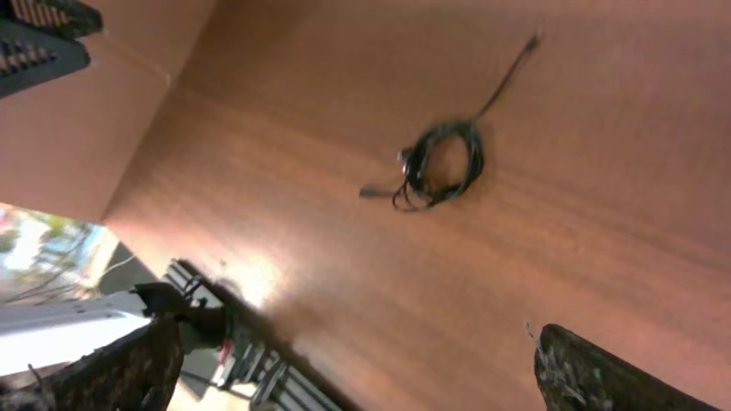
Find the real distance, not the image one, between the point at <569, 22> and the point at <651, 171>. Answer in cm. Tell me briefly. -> It comes to 23.2 centimeters.
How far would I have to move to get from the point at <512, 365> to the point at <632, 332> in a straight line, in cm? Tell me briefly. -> 12.2 centimeters or so.
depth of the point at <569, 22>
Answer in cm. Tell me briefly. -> Maybe 49.2 centimeters.
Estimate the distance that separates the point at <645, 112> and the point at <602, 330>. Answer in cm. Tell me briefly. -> ~24.9 centimeters
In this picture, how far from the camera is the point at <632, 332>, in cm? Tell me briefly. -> About 36.4 centimeters from the camera.
